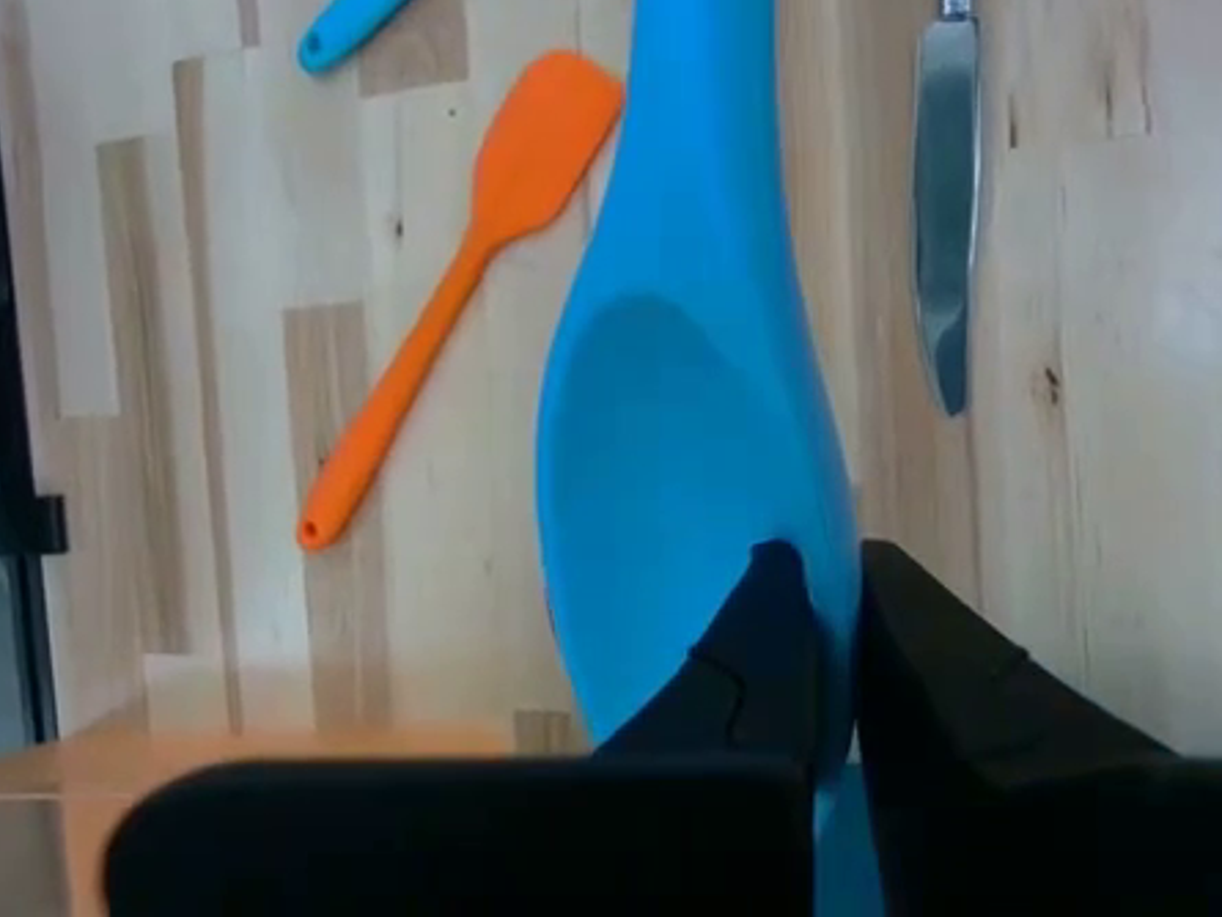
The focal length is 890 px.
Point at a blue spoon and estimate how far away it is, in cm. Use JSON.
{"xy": [687, 437], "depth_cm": 11.5}
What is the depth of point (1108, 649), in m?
0.262
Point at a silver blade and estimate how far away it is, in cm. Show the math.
Pixel: (946, 152)
Edges: (947, 20), (947, 410)
Span in pixels = 410 - 20 = 390 px
True span ≈ 11.6 cm
Distance from the camera = focal length * true span / span in pixels = 890 * 11.6 / 390 = 26.5 cm
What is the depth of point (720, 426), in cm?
10.8
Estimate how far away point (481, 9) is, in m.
0.307
